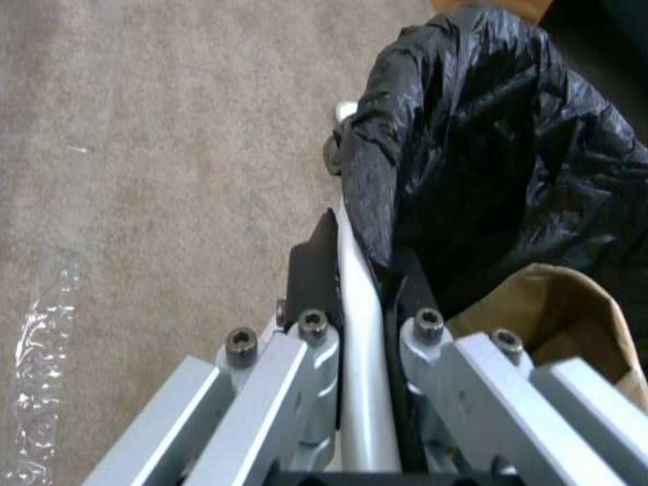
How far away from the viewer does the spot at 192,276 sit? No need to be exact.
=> about 19 inches
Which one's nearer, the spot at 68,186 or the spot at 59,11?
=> the spot at 68,186
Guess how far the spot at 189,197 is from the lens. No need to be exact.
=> about 21 inches
